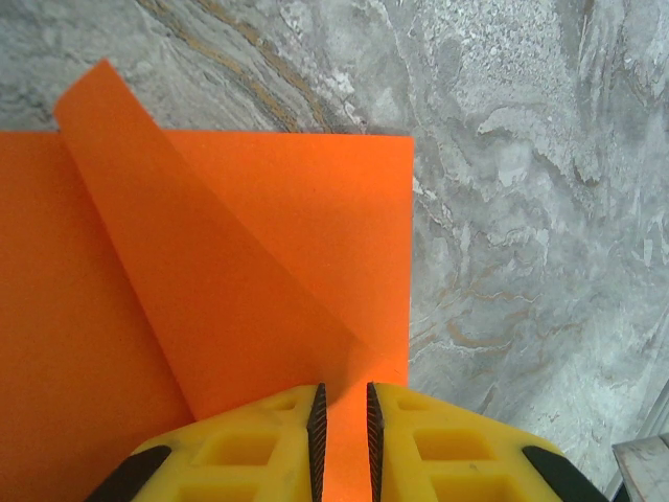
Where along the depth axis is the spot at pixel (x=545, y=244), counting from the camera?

0.172 meters

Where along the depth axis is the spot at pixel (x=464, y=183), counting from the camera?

0.124 meters

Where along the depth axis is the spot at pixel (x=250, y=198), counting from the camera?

0.074 meters

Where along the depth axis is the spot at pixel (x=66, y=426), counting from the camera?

0.061 meters

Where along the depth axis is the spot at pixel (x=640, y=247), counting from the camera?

0.287 meters

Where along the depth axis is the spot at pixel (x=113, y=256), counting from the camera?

0.061 meters

